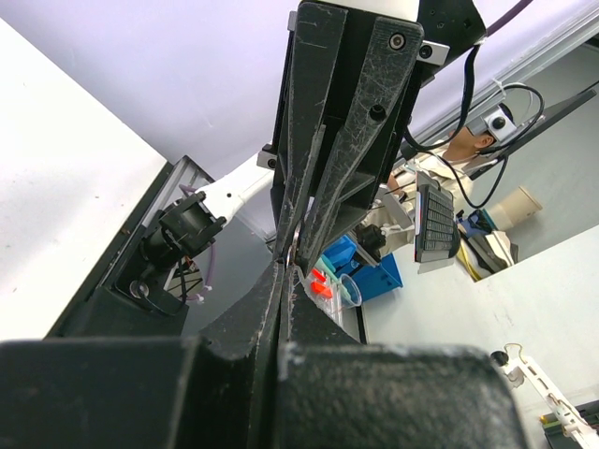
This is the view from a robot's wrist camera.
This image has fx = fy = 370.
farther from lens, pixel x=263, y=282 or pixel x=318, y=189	Pixel x=318, y=189
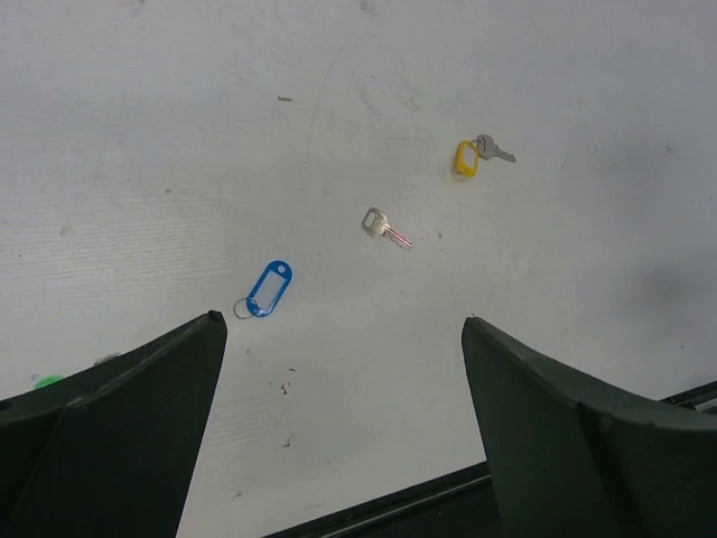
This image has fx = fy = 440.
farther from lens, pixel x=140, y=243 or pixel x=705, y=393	Pixel x=705, y=393
